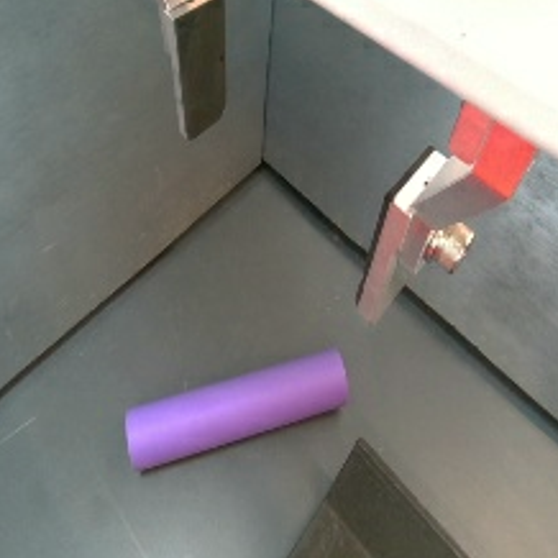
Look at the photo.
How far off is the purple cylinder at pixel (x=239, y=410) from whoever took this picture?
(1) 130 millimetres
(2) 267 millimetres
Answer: (2) 267 millimetres
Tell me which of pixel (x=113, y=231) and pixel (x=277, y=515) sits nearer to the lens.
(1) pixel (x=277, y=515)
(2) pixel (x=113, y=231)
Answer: (1) pixel (x=277, y=515)
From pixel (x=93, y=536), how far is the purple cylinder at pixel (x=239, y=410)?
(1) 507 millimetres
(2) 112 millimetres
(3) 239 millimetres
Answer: (2) 112 millimetres
